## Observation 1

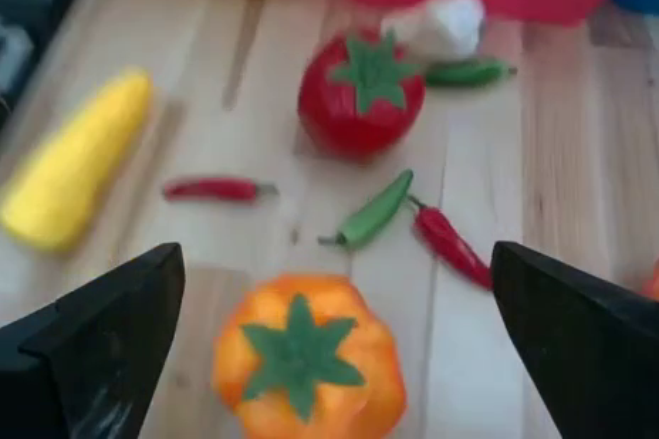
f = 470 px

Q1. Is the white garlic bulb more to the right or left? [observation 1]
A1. right

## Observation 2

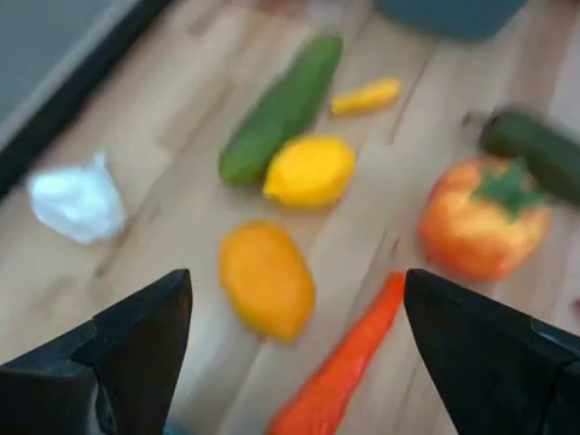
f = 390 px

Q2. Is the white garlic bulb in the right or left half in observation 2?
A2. left

